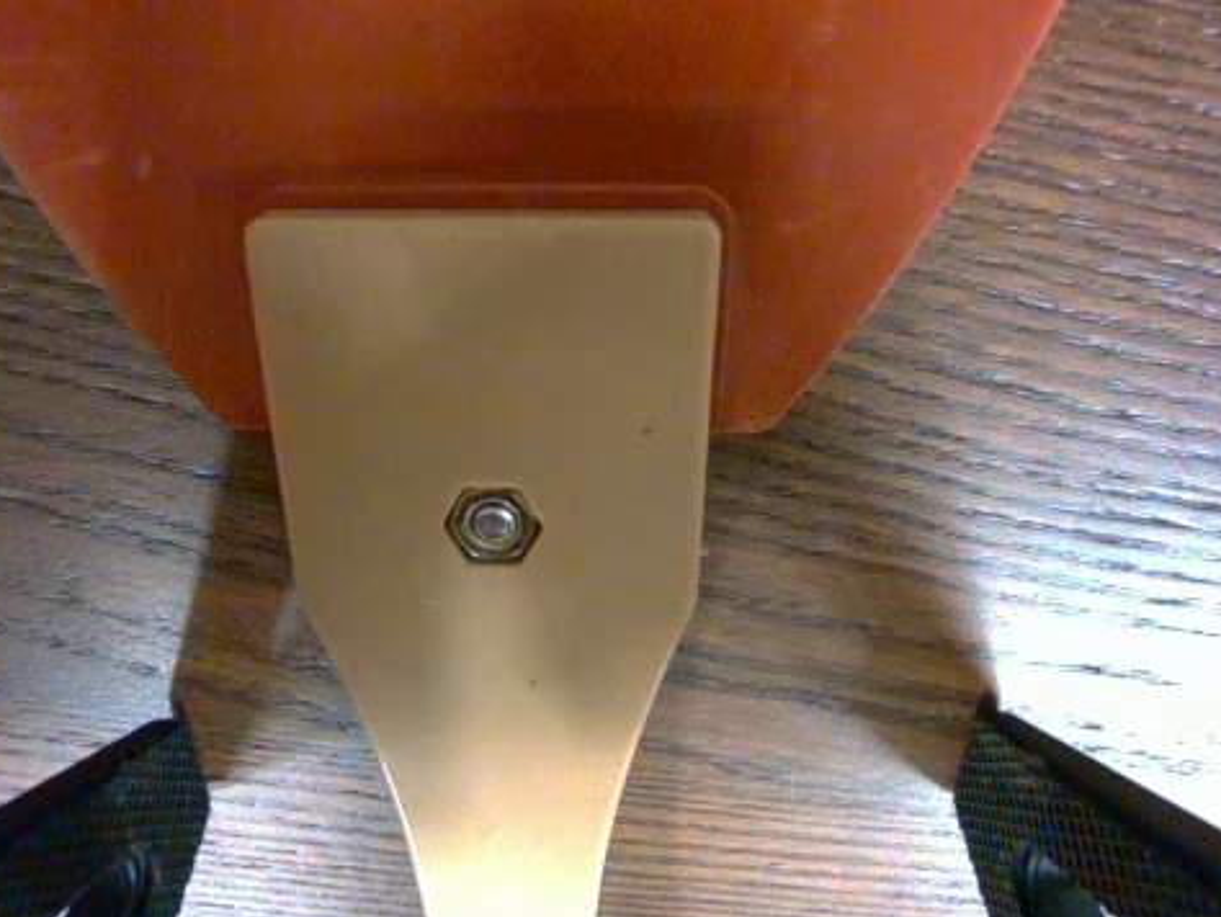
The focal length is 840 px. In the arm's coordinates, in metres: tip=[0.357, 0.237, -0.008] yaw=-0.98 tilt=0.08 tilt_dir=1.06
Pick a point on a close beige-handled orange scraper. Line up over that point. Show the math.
Close beige-handled orange scraper: pixel (508, 233)
Going straight down, the gripper lands at: (579, 761)
Error right in the picture ≈ -0.005 m
Error up in the picture ≈ 0.060 m
Picture right, in the arm's axes = (cos(yaw), sin(yaw)) = (cos(-0.98), sin(-0.98)) = (0.557, -0.830)
Picture up, in the arm's axes = (-sin(yaw), cos(yaw)) = (0.830, 0.557)
Move = error right × picture right + error up × picture up = -0.005 × (0.557, -0.830) + 0.060 × (0.830, 0.557) = (0.047, 0.038) m
New position = tip + move = (0.357, 0.237) + (0.047, 0.038) = (0.404, 0.275) m
Length of the move = √(0.047² + 0.038²) = 0.060 m
Lined up already (within 0.02 m)? 0.060 ≥ 0.02, so no
